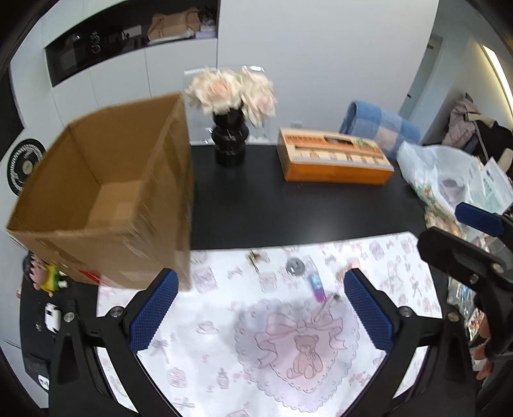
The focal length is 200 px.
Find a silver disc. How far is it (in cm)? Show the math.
Location: (295, 265)
Endpoints: (285, 266), (305, 266)
Apparent size = 305 - 285 = 20 px
Actual size ≈ 3.9 cm
Depth = focal length · actual size / apparent size = 200 · 3.9 / 20 = 39.0 cm
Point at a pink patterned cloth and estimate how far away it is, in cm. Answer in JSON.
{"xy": [289, 353], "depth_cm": 26.8}
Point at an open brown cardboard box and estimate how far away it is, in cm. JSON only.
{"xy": [96, 192], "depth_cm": 38.1}
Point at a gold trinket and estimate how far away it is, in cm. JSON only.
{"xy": [255, 258], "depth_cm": 36.3}
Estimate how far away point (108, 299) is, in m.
0.27
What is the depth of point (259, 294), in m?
0.33
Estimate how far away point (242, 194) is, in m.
0.45
